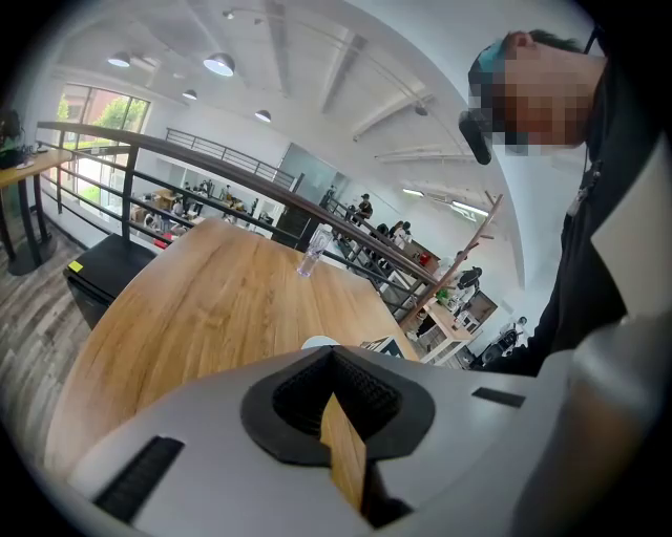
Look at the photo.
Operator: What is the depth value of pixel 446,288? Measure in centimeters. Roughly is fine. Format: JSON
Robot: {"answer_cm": 147}
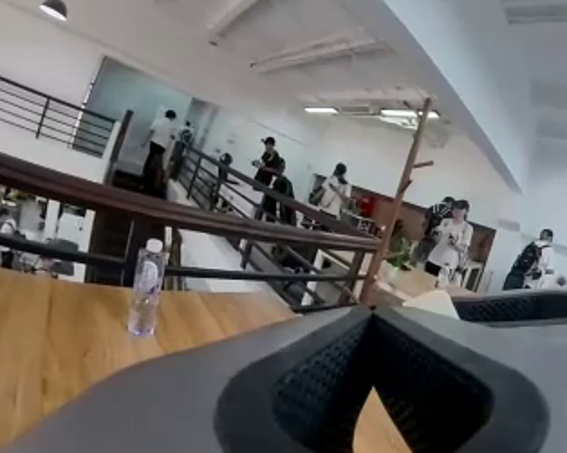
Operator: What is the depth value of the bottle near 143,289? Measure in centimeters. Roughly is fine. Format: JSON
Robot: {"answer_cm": 62}
